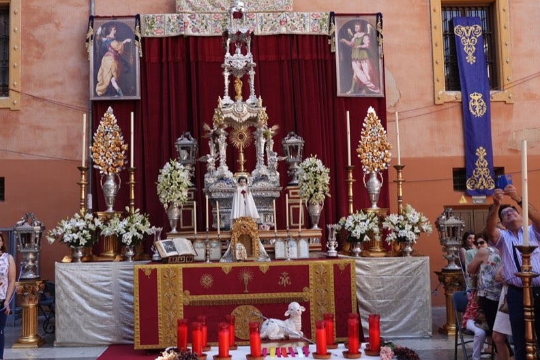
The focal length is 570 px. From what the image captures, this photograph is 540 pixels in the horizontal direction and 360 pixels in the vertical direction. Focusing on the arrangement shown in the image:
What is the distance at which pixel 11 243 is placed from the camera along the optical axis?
972 centimetres

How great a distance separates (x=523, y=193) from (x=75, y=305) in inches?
216

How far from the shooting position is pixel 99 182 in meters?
9.99

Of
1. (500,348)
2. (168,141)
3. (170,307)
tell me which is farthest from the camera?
(168,141)

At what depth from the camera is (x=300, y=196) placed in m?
7.86

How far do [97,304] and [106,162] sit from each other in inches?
84.7

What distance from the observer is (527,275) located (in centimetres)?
406

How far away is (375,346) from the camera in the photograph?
339 cm

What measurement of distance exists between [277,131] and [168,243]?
3.80 m

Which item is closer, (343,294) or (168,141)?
(343,294)

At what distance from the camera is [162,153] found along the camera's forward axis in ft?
32.9

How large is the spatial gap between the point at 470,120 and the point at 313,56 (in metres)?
3.15

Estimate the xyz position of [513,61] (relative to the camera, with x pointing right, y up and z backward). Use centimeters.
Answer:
(462, 224, -1105)

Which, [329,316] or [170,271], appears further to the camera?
[170,271]

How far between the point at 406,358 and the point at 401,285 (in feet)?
14.3

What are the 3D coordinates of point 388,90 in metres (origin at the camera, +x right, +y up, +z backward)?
(2.21, 1.67, -10.77)

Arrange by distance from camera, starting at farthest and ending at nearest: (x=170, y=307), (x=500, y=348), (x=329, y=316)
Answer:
1. (x=170, y=307)
2. (x=500, y=348)
3. (x=329, y=316)

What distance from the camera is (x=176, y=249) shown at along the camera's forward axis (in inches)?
275

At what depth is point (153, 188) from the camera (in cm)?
994

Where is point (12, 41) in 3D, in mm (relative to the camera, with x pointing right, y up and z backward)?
(-4757, 2551, -10435)

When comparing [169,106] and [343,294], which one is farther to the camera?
[169,106]

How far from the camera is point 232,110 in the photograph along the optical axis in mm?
8092

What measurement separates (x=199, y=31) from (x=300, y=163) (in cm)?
358
